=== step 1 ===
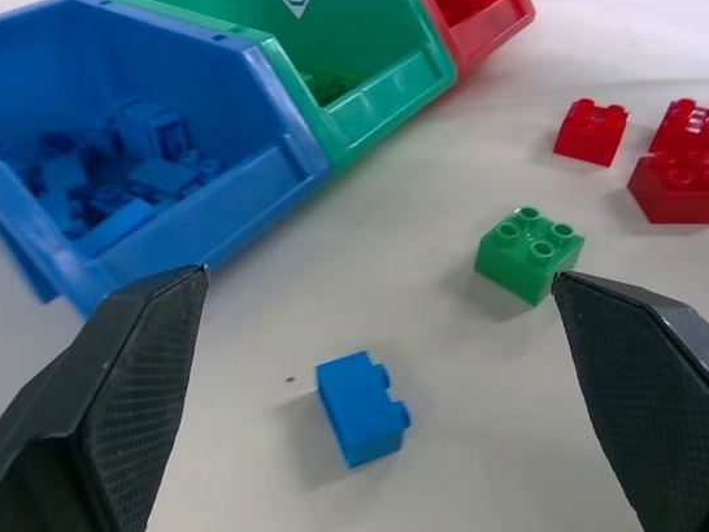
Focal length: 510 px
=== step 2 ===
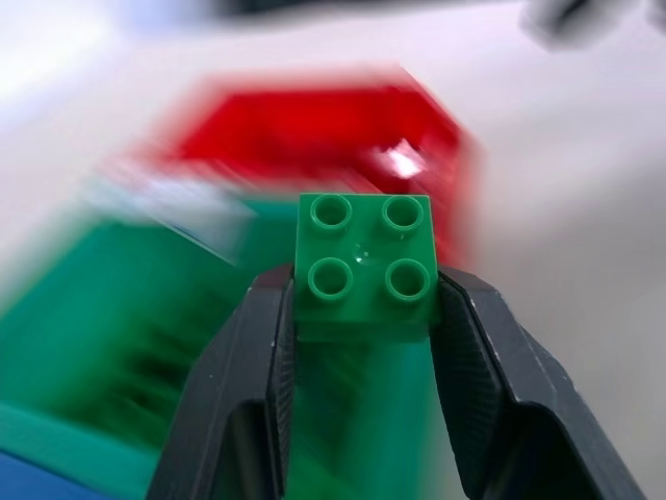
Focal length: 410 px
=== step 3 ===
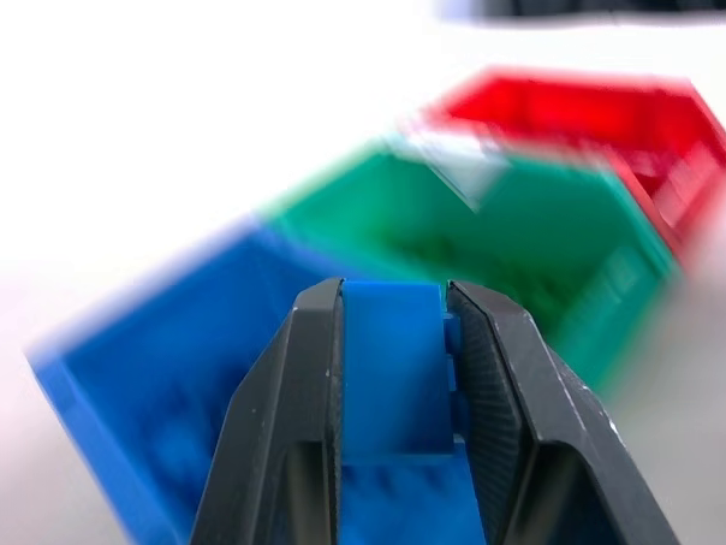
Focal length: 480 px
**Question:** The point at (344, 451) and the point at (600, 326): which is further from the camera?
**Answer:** point at (600, 326)

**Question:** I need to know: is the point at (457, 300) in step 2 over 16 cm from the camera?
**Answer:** no

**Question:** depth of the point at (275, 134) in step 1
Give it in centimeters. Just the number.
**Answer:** 22.9

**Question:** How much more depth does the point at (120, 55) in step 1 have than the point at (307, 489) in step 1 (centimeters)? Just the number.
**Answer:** 10.2

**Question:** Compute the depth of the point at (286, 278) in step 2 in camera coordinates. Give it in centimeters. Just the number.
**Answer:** 8.7

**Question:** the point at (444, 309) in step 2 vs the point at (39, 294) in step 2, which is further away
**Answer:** point at (39, 294) in step 2

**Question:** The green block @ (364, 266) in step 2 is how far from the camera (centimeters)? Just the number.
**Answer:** 8.9

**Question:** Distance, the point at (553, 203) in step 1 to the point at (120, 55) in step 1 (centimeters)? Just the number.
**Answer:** 24.3

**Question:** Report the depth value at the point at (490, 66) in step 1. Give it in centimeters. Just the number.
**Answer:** 37.5

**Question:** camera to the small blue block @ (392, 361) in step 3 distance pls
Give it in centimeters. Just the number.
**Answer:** 8.2

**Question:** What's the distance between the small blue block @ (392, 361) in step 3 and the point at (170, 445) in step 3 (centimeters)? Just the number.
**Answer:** 16.6

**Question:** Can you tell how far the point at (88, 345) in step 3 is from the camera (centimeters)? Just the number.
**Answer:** 19.9

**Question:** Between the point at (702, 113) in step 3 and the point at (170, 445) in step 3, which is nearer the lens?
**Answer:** point at (170, 445) in step 3

